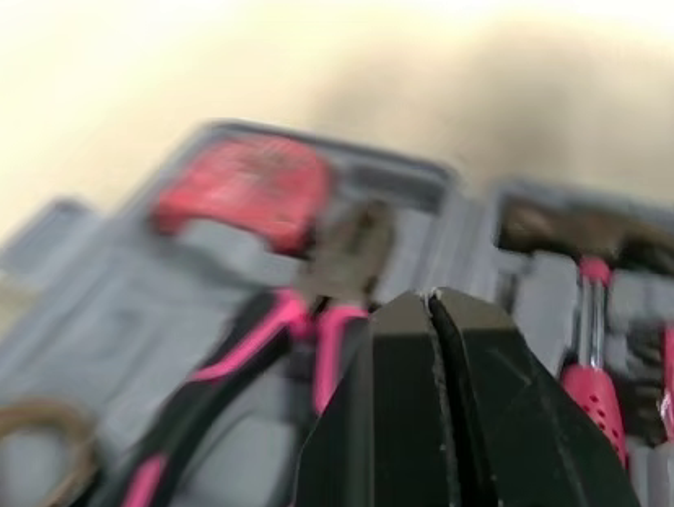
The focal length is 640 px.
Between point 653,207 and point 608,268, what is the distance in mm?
33

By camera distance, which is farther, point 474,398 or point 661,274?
point 661,274

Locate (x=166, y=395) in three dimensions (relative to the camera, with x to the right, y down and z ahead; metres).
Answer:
(-0.049, 0.041, 0.187)

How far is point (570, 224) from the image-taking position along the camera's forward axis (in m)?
0.24

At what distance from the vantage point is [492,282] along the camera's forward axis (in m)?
0.22

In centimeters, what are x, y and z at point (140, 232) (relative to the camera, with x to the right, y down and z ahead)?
(-7.3, -0.8, 24.3)

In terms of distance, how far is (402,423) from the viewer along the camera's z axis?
2.49 inches

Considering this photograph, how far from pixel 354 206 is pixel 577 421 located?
193 mm

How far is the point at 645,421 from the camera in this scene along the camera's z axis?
179mm

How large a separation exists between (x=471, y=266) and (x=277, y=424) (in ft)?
0.29

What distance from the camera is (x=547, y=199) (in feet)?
0.81

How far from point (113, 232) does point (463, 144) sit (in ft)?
0.54

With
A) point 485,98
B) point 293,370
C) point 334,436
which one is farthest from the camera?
point 485,98

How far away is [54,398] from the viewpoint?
188 mm

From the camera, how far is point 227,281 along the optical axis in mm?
225

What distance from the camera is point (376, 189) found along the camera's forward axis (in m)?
0.27

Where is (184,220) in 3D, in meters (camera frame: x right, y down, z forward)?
(-0.057, -0.012, 0.246)

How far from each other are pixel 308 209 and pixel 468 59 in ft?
0.63

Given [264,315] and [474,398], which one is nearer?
[474,398]

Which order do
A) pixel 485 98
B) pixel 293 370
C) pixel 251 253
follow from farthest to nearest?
pixel 485 98
pixel 251 253
pixel 293 370

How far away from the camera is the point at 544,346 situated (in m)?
0.20

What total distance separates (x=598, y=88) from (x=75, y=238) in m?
0.29

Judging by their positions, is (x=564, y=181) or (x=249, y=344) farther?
(x=564, y=181)
